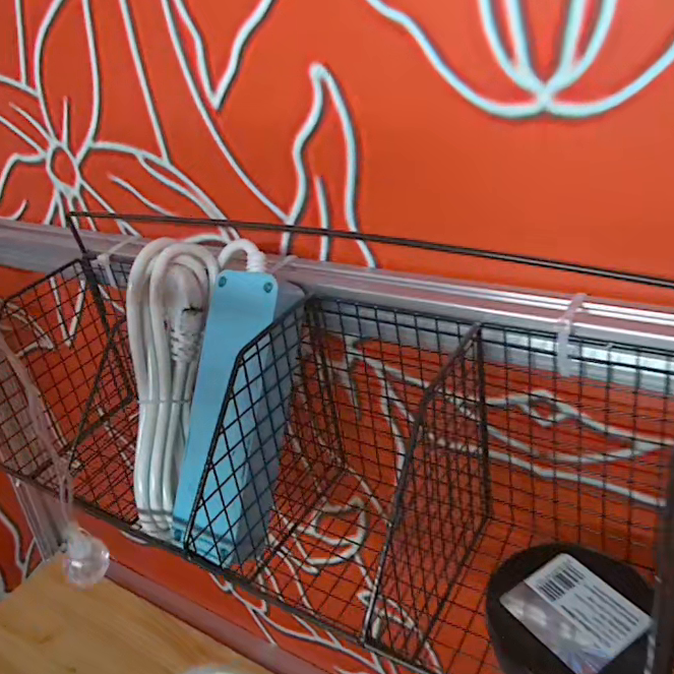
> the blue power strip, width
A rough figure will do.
58 millimeters
